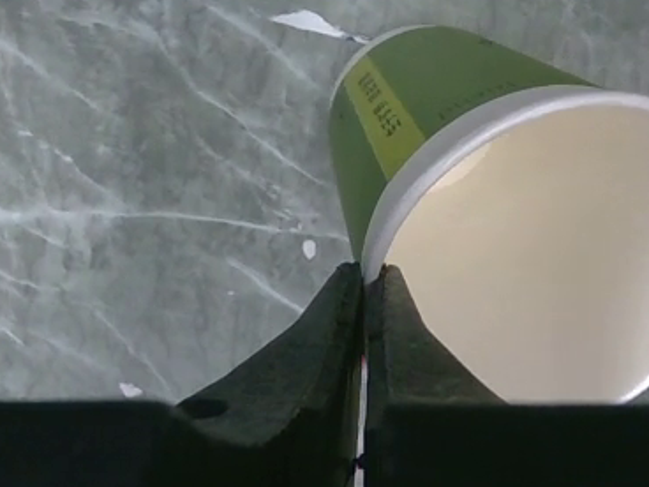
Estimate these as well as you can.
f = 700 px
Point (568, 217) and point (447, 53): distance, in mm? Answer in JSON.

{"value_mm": 54}

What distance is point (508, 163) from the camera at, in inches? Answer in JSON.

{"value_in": 6.8}

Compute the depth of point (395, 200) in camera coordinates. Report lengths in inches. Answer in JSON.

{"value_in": 5.3}

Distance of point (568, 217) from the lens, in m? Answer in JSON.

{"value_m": 0.173}

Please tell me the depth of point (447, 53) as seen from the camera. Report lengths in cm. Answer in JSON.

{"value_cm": 18.0}

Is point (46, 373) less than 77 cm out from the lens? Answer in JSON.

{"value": true}

